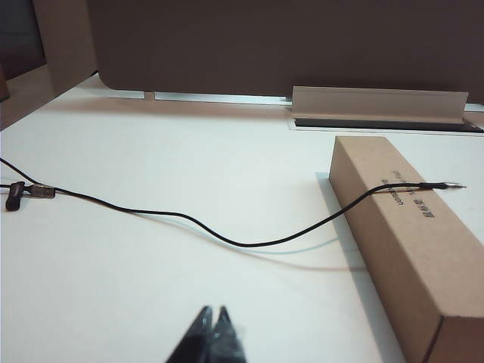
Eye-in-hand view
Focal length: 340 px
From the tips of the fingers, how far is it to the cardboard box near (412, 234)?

~0.226 m

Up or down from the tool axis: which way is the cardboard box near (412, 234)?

down

